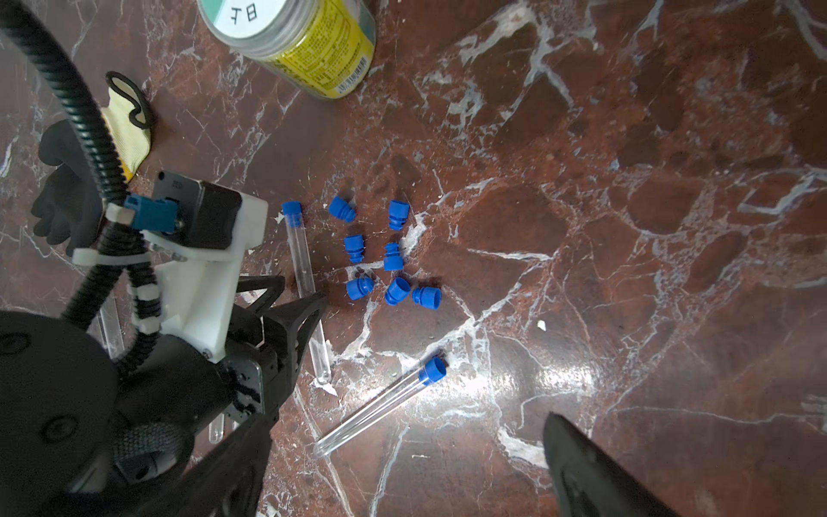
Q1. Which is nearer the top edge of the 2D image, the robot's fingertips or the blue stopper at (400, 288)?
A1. The blue stopper at (400, 288).

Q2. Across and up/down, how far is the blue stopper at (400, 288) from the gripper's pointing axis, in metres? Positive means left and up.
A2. [0.004, -0.033]

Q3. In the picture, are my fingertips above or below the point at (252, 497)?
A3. Above.

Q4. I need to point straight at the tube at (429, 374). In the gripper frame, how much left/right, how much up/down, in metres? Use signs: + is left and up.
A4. [-0.018, -0.090]

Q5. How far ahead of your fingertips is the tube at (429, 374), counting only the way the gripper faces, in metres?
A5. 0.106

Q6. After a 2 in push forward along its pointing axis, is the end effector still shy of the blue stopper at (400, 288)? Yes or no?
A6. Yes.

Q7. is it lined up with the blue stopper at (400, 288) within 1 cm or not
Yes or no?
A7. No.

